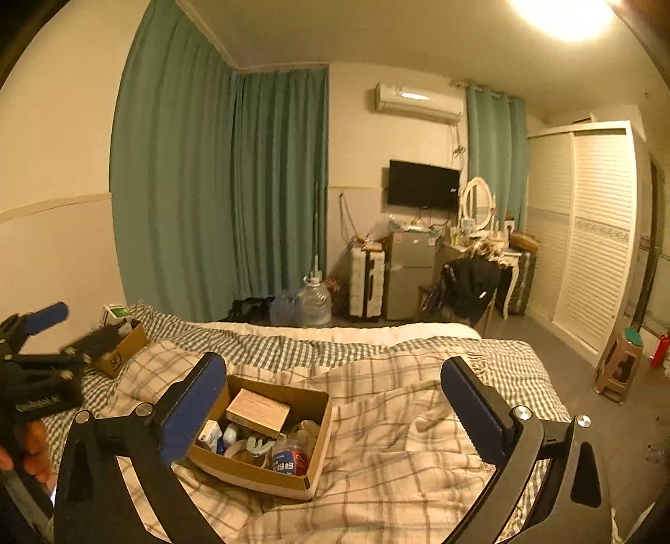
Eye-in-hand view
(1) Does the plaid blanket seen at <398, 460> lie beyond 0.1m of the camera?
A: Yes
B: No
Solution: A
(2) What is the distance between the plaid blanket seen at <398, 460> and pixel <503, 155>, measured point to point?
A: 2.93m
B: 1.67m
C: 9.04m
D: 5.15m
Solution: A
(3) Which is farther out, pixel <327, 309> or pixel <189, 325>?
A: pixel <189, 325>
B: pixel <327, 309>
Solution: B
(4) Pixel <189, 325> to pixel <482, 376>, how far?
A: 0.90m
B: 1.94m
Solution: A
